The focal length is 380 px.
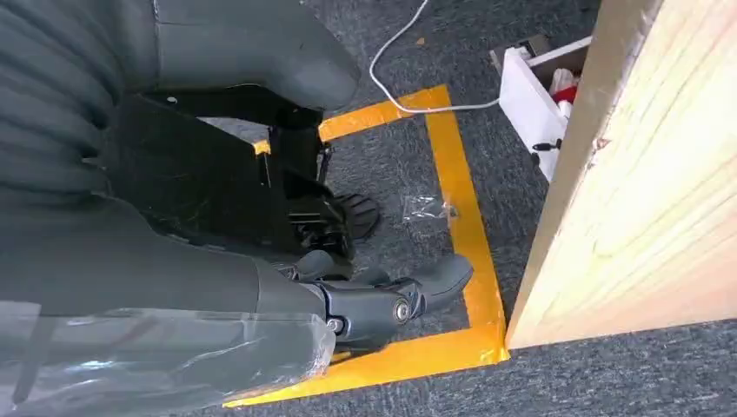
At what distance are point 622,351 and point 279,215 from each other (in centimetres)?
51.7

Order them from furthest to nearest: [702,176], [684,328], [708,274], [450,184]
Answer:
[450,184] > [684,328] > [708,274] > [702,176]

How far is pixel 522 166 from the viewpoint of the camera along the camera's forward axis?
64.5cm

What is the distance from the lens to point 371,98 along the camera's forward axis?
2.530 feet

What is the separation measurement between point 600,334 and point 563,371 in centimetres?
7.2

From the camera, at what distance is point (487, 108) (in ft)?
2.31

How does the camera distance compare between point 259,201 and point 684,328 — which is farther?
point 684,328

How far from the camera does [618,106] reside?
0.247 ft

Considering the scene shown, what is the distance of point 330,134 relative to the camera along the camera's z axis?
0.76m

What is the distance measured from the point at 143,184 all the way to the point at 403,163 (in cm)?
55.1

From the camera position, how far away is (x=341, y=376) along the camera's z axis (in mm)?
586

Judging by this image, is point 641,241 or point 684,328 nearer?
point 641,241

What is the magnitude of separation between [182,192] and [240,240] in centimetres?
4.0

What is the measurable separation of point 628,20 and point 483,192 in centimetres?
60.1

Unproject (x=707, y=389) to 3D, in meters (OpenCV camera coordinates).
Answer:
(0.430, 0.227, 0.474)

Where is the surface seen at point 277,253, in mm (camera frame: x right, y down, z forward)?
(-57, 26, 235)

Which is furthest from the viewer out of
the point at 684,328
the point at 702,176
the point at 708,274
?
the point at 684,328

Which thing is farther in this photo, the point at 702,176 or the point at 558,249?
the point at 558,249

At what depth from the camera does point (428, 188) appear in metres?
0.67

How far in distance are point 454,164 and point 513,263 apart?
0.657 ft

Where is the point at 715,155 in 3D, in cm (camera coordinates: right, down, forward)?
(9.0, -1.4, 9.7)

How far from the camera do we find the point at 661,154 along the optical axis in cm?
9.4

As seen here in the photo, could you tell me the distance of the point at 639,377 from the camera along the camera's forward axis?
0.49 metres
